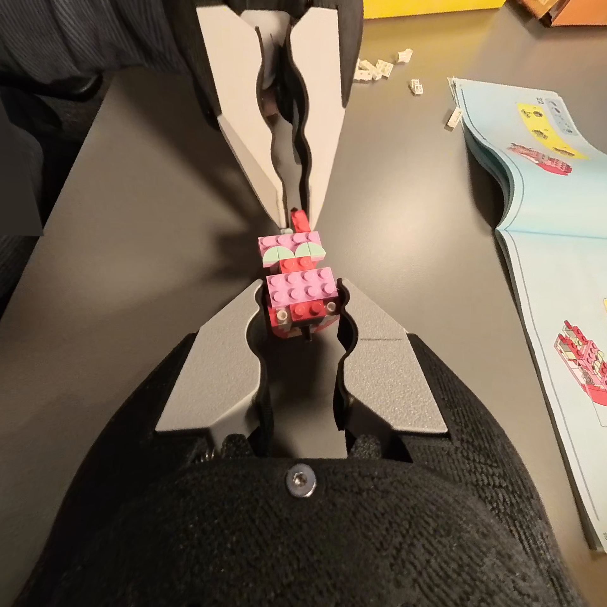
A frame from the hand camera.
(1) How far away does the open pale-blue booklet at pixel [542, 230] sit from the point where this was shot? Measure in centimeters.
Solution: 19.9 centimeters
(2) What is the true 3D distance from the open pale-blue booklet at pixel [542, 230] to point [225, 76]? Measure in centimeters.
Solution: 24.2 centimeters
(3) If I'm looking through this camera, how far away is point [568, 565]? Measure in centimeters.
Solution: 12.7 centimeters
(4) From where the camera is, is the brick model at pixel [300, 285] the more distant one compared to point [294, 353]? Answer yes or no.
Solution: no
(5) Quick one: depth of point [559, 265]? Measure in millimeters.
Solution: 190 millimeters
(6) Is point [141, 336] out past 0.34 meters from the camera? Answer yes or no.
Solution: no
